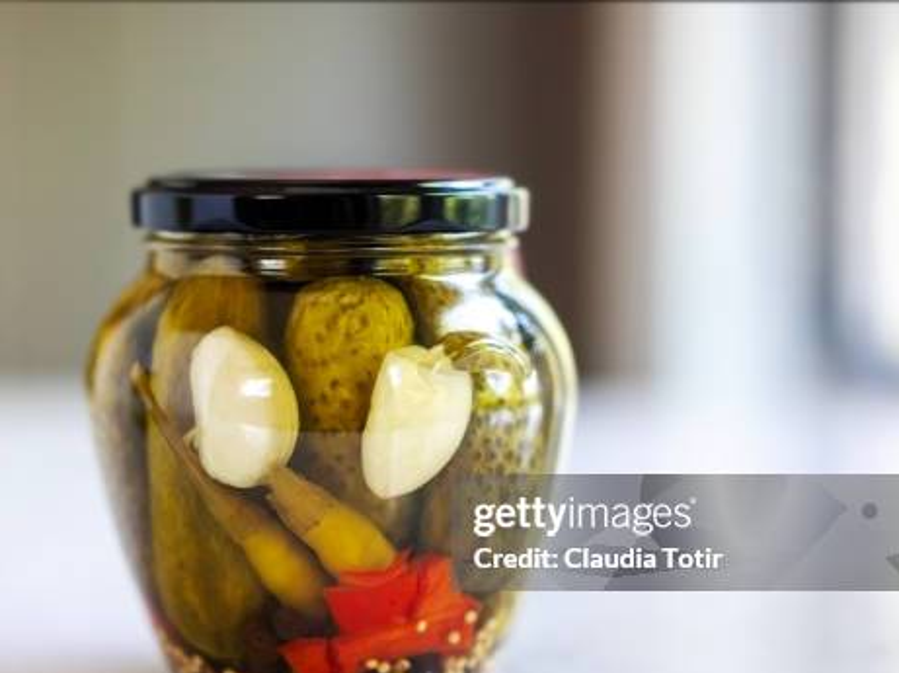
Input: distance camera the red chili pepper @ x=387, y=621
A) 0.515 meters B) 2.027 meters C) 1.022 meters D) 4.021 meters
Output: A
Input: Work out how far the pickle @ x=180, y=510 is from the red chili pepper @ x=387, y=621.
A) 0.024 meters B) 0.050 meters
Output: B
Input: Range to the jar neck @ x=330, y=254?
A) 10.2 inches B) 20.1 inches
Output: B
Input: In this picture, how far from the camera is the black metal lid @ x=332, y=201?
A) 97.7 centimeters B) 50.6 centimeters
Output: B
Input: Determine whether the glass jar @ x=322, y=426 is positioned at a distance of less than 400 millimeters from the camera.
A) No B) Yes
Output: A
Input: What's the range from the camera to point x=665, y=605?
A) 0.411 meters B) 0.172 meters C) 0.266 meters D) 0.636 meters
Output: D
